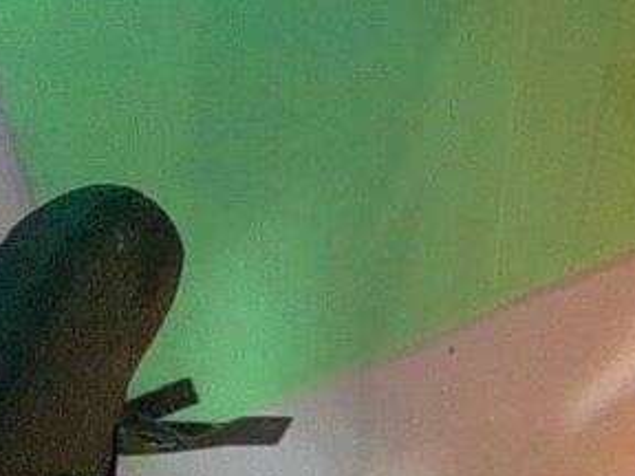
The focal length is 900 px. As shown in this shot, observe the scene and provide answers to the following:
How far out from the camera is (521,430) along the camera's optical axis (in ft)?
1.58

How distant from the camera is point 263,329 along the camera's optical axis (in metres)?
0.33

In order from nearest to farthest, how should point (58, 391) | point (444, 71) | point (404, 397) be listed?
1. point (58, 391)
2. point (444, 71)
3. point (404, 397)

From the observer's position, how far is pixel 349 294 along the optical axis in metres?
0.34

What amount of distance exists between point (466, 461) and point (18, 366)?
433mm

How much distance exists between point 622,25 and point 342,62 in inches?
4.53

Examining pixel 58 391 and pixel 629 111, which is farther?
pixel 629 111

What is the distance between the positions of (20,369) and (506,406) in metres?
0.41

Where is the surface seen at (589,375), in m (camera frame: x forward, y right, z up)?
(0.479, 0.147, -0.075)

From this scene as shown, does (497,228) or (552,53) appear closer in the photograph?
(552,53)

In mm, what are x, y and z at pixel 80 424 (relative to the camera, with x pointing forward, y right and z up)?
(80, -21, -16)

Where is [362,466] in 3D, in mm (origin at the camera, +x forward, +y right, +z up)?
(427, 21, -108)

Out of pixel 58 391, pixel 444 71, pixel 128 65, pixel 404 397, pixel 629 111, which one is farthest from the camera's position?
pixel 404 397

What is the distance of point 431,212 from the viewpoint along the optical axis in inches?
13.09

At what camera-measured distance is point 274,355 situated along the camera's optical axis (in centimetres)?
34.5

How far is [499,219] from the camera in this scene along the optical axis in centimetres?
35.4

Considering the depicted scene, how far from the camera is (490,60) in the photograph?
0.30m

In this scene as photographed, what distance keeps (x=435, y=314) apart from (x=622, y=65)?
4.99 inches

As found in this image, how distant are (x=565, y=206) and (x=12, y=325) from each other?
0.32m

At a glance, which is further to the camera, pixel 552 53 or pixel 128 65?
pixel 552 53

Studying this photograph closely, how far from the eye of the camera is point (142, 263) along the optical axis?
94mm

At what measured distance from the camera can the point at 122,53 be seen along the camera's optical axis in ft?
0.78
